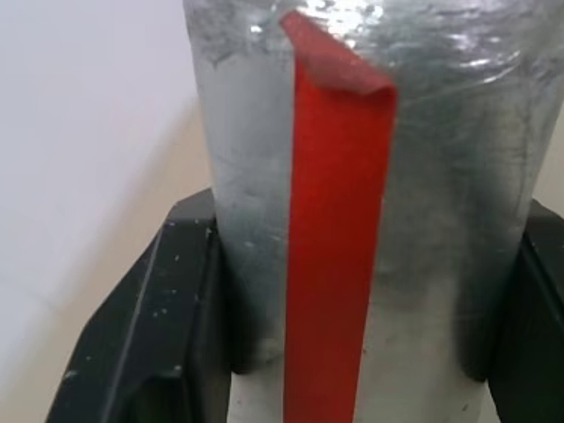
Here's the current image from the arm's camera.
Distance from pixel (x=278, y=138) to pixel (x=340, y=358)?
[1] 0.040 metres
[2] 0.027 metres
[2]
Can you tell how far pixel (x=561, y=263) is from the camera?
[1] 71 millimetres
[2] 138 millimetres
[1]
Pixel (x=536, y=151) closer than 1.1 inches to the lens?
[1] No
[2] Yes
[1]
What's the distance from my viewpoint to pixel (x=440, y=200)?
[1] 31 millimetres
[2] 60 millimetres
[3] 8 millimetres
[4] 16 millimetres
[2]
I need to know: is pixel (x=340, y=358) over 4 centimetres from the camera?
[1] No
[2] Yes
[2]
